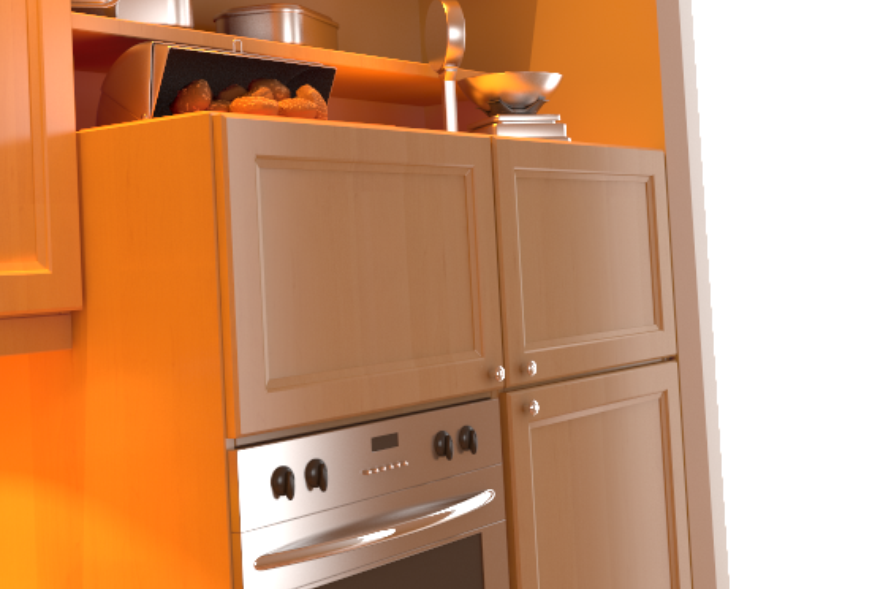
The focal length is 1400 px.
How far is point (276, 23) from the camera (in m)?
2.50
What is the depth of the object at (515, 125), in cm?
261.4
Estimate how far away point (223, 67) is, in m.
2.04
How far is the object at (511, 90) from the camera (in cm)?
261.8
